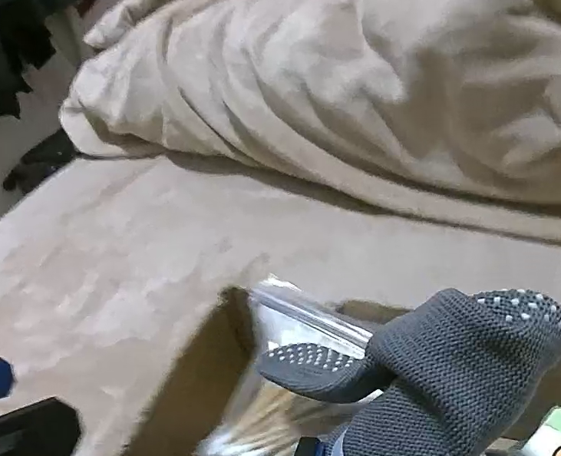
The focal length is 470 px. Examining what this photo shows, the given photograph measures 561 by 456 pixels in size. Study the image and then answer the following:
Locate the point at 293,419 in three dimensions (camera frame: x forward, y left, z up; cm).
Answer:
(16.6, -0.3, -7.1)

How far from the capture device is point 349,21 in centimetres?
36.7

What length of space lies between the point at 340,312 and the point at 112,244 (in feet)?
1.099

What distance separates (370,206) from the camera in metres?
0.381

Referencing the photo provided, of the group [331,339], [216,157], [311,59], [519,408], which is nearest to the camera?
[519,408]

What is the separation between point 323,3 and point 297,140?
13.2 centimetres

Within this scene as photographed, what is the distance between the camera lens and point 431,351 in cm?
8.8

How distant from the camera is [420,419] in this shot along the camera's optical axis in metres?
0.089

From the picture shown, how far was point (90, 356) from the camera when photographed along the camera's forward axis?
0.330 m

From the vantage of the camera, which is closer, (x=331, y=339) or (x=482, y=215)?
(x=331, y=339)

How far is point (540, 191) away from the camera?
290mm

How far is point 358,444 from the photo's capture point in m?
0.099

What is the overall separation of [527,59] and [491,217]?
0.389 ft

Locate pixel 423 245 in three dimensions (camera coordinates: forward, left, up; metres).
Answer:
(0.323, -0.100, -0.011)

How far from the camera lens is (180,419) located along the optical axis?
19.7 cm

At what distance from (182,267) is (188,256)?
0.56 inches

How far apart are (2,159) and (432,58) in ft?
5.924

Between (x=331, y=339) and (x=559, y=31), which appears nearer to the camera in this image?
(x=331, y=339)

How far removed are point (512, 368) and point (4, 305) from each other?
0.501 m

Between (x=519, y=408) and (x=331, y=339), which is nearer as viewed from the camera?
(x=519, y=408)

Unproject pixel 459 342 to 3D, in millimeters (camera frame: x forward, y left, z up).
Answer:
(85, -34, -22)

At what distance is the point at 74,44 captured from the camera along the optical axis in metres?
1.542

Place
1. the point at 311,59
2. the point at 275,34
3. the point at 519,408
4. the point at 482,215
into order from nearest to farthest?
1. the point at 519,408
2. the point at 482,215
3. the point at 311,59
4. the point at 275,34
